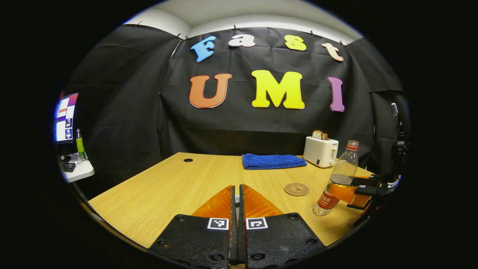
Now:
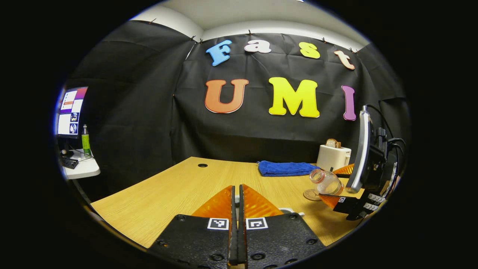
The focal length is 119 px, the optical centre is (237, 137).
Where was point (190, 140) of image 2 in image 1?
[177, 136]
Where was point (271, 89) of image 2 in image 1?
[254, 82]
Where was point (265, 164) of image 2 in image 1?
[249, 157]
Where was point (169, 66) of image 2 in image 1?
[154, 65]
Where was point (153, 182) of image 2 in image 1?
[141, 178]
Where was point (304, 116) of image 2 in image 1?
[288, 107]
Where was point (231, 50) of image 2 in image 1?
[215, 46]
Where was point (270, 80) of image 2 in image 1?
[253, 73]
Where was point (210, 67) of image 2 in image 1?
[194, 64]
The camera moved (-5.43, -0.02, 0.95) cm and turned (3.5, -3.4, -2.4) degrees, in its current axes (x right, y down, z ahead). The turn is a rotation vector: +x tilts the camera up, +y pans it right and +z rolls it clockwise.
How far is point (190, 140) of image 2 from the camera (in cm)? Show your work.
Same point in image 1: (177, 136)
Lens distortion: too large to triangulate
Estimated depth ≈ 80.9 cm
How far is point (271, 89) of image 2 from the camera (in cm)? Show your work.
Same point in image 1: (254, 82)
Lens distortion: too large to triangulate
Estimated depth ≈ 69.8 cm
